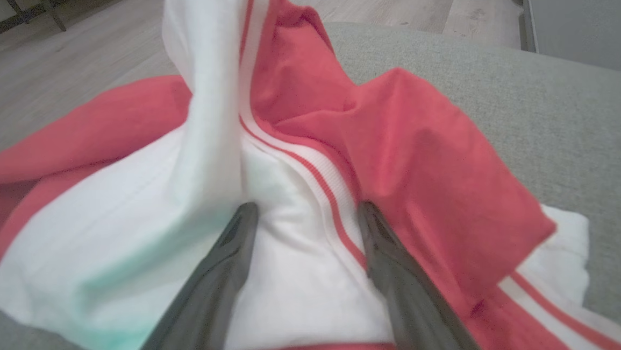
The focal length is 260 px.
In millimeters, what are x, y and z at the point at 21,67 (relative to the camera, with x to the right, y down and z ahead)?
(-1077, -406, 925)

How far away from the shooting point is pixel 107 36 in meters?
1.05

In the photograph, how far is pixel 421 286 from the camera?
67 mm

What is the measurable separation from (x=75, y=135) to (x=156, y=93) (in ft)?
0.14

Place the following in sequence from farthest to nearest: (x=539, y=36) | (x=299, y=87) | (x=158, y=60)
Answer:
(x=158, y=60)
(x=539, y=36)
(x=299, y=87)

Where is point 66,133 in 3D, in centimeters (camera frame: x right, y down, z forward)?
(-11.7, -2.0, 12.2)

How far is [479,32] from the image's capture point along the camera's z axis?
106.8 centimetres

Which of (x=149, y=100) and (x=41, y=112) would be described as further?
(x=41, y=112)

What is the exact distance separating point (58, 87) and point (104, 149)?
1071 mm

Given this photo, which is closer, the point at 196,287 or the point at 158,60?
the point at 196,287

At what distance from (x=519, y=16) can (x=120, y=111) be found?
160.9 cm

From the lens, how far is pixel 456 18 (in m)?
1.16

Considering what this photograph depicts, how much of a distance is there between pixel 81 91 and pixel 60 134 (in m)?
0.97

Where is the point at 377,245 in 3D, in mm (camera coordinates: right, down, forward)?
(21, 22, 81)

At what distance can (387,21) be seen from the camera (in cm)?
108.0

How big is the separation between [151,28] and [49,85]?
44.7cm

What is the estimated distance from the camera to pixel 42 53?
0.98 meters

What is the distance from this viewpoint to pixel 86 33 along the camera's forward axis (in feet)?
3.52

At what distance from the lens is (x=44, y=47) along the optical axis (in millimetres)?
1011

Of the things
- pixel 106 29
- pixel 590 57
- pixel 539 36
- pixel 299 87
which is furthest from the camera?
pixel 106 29

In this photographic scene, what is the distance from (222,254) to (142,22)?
56.37 inches

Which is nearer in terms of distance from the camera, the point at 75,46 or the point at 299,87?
the point at 299,87

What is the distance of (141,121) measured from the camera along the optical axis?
128 mm
